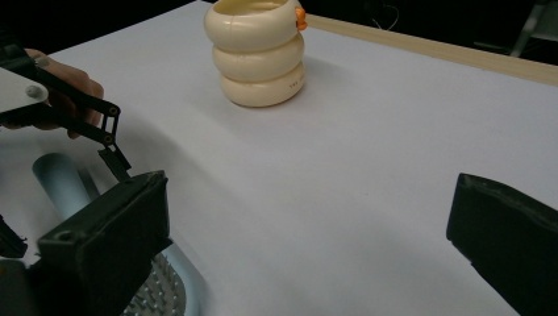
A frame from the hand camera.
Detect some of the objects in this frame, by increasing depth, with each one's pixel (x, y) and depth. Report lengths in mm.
light blue hairbrush: [171, 287]; 187 mm
cream ribbed cup: [258, 52]; 278 mm

